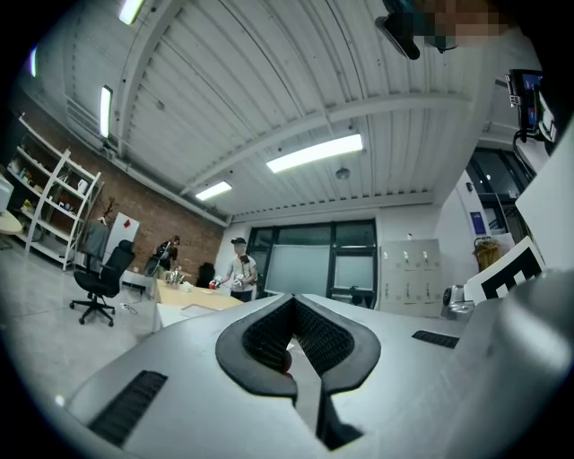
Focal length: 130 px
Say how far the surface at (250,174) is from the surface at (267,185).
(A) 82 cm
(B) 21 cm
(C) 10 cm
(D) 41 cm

D

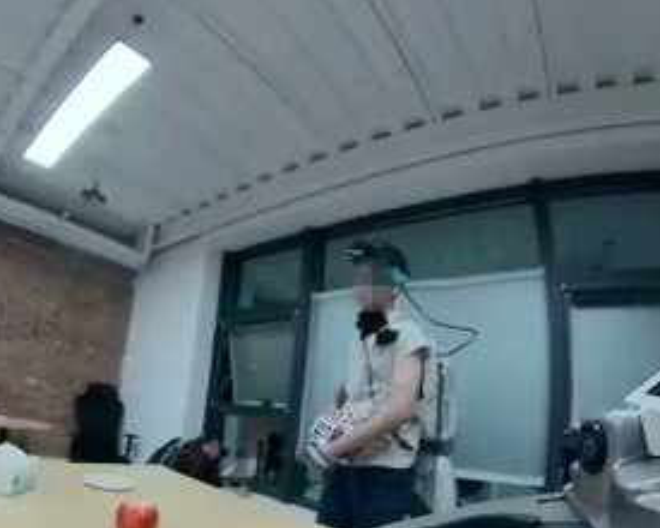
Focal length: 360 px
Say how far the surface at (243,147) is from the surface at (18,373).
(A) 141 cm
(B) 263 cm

B

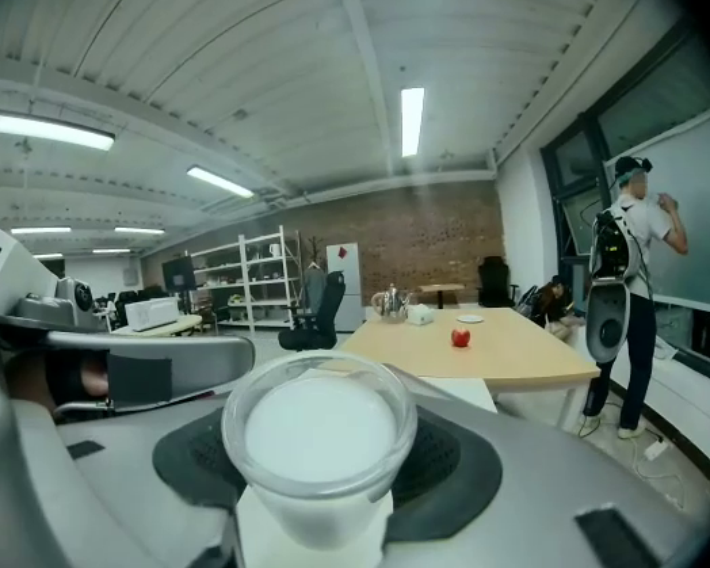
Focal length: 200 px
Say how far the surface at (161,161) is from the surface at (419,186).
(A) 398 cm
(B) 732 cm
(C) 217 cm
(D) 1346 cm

A

